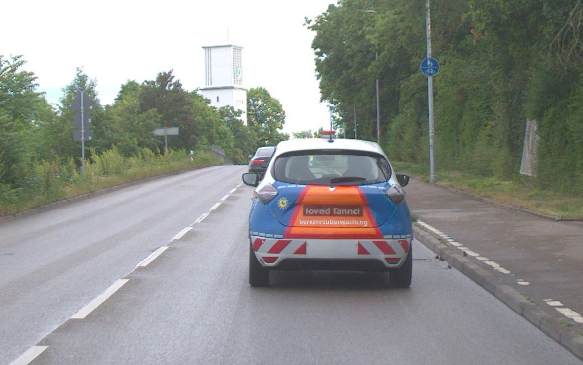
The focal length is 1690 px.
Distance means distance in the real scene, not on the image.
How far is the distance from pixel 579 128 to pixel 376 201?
77.4 feet

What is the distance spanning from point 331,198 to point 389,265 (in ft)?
2.83

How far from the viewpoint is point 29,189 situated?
36471mm

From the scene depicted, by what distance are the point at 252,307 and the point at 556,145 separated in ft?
88.4

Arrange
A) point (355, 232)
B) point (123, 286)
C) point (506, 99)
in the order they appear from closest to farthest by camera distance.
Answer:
point (355, 232) → point (123, 286) → point (506, 99)

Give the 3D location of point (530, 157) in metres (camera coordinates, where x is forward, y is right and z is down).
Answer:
(47.24, 6.67, -0.70)

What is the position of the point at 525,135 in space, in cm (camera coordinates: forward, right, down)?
(4711, 652, -130)

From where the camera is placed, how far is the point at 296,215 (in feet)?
54.7

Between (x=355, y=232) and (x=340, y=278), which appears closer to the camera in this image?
(x=355, y=232)

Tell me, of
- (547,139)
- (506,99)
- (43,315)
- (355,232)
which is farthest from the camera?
(506,99)

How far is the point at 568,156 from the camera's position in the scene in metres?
40.2

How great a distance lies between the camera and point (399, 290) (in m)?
17.1

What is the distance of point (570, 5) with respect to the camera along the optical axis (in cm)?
3560

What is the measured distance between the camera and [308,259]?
16.5 metres

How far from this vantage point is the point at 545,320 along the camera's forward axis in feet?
46.4

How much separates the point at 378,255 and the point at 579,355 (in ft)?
14.9

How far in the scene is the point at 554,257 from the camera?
2050 cm

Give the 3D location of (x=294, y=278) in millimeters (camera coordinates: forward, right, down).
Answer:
(18809, 41, 1059)

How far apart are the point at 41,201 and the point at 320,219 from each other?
20930 mm

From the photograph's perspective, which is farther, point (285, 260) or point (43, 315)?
point (285, 260)

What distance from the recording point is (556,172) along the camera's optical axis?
41.7 meters

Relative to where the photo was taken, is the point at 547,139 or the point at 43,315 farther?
the point at 547,139

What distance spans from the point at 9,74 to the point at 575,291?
24774mm
